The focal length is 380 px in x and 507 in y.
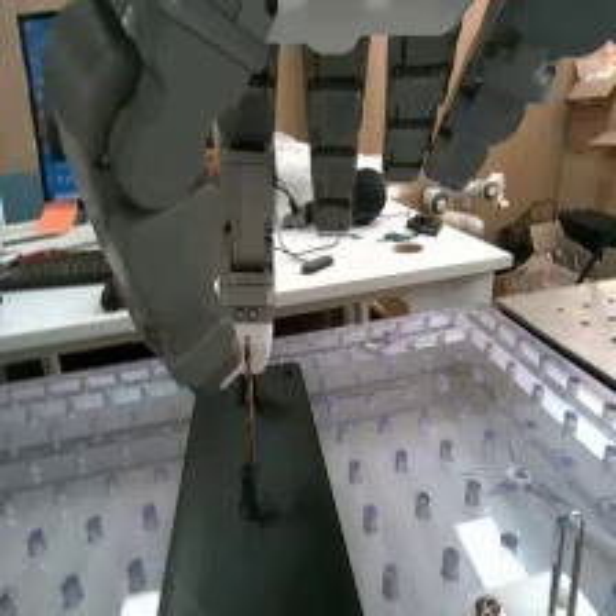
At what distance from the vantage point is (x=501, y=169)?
2.668m

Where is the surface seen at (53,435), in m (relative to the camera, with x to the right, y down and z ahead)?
(-0.158, 0.060, 0.228)

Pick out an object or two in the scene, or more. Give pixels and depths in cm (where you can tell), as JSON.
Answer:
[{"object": "black plate", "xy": [262, 565], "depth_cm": 13.9}, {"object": "metal bracket", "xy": [565, 565]}]

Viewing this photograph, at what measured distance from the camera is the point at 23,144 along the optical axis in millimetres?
2220

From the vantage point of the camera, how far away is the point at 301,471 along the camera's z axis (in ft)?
0.579

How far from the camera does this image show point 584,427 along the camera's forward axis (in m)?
0.198

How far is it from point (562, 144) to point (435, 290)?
2737 mm

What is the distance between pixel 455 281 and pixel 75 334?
60.5 cm

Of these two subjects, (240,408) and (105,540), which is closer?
(105,540)

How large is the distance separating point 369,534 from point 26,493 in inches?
6.86

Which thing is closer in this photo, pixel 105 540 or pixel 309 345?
pixel 105 540

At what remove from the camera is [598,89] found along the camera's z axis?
2.409 meters

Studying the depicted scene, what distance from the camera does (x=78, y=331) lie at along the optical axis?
21.43 inches

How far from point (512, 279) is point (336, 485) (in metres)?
1.945

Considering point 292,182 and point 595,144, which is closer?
point 292,182

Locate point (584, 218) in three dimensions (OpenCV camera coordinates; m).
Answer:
(1.508, -0.367, 2.067)

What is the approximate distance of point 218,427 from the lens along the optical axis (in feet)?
0.683

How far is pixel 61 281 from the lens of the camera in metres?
0.698
